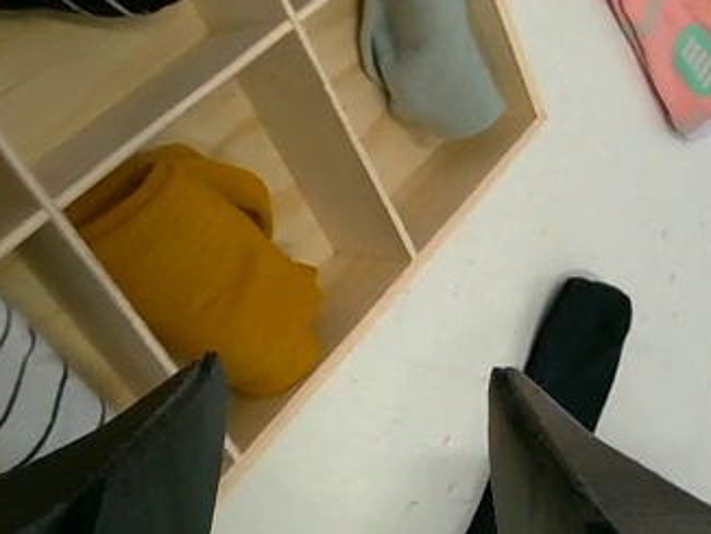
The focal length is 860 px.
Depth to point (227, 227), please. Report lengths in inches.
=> Around 11.1 in
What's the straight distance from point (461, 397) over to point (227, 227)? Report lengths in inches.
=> Around 8.6 in
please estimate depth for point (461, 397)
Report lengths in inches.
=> Around 18.0 in
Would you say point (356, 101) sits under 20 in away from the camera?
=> Yes
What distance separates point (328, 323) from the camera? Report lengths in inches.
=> Around 13.2 in
